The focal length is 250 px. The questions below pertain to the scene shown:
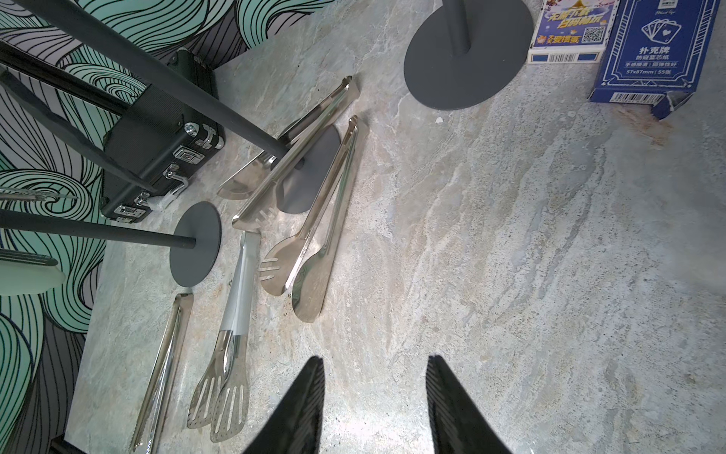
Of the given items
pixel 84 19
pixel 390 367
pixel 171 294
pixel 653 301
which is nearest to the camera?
pixel 84 19

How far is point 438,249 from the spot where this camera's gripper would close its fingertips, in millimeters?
188

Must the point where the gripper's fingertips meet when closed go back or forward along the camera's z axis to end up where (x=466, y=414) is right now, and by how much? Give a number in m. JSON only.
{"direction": "back", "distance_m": 0.029}

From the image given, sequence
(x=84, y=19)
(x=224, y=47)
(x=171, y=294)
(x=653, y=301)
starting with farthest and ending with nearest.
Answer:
(x=224, y=47)
(x=171, y=294)
(x=653, y=301)
(x=84, y=19)

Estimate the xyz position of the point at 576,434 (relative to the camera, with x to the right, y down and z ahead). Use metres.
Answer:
(0.157, 0.149, 0.193)

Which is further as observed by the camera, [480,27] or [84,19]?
[480,27]

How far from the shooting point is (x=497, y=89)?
0.276 meters

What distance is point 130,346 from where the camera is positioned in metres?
0.468

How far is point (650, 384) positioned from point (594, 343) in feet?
0.121

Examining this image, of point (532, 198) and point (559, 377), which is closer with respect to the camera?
point (559, 377)

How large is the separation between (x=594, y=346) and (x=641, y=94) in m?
0.196

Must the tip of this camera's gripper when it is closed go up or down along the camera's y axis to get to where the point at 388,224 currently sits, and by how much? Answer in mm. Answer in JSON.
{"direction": "up", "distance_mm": 51}

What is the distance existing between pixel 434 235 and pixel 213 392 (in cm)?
36.2

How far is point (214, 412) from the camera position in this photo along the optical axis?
34.7cm

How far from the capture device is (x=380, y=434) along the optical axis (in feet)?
0.826

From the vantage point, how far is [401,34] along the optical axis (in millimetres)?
351

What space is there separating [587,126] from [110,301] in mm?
837

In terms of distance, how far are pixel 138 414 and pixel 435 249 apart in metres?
0.541

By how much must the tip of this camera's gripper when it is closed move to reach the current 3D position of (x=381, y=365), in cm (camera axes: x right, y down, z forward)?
(1.2, 8.7, 17.1)

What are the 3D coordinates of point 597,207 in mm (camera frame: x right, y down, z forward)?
(194, -13, 217)

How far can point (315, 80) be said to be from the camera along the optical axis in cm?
40.5

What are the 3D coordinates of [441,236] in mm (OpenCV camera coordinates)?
(76, 11, 268)

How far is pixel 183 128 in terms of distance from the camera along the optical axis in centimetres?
43.3

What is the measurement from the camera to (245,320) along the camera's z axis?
34.5cm

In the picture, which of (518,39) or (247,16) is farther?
(247,16)

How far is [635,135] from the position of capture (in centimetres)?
21.7

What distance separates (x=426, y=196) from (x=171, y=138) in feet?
1.492
